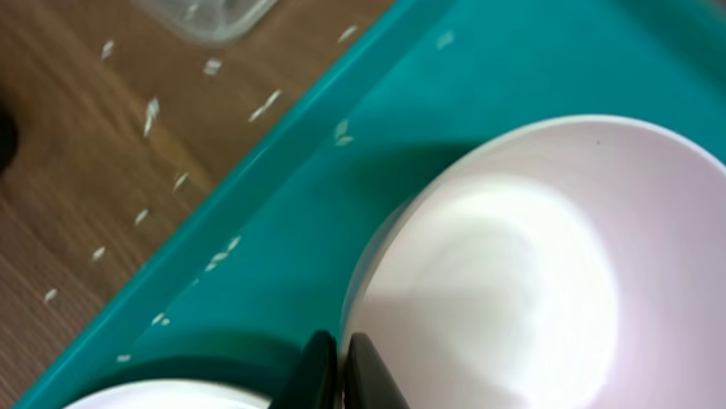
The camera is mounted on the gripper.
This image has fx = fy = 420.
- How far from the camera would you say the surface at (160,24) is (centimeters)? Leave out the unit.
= 18.5
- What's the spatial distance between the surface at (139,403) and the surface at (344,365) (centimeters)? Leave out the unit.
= 12.3
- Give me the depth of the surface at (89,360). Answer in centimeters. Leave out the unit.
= 17.5
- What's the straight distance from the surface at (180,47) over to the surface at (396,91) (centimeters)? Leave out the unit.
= 10.0
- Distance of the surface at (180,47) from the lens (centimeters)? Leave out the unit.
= 18.5
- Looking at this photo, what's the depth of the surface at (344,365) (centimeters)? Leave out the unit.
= 9.2
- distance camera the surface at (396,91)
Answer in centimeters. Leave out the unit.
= 18.1
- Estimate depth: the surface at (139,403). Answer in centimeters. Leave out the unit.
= 16.6
